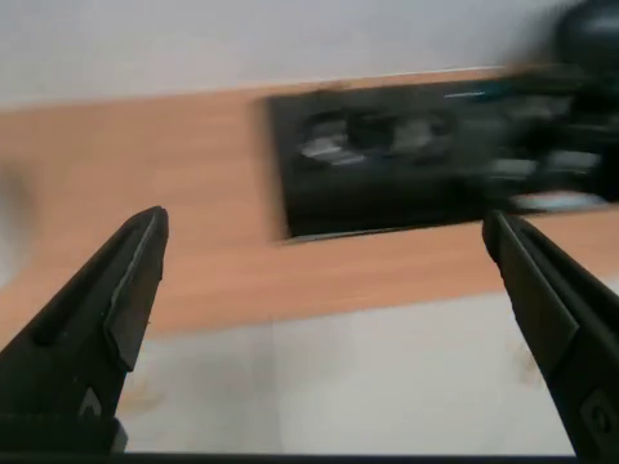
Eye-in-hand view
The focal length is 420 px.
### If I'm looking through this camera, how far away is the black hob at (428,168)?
55.4 cm

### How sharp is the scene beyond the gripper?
It is badly blurred, as if the camera were moving.

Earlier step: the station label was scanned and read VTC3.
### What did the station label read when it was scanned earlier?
VTC3

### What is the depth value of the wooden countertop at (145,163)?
56.6 cm

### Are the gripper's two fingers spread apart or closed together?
They are spread wide apart.

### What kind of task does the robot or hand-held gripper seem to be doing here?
It seems to be moving over a kitchen-like work surface, with no clear sign of what it will handle.

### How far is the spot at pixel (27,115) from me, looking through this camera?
66.6 cm

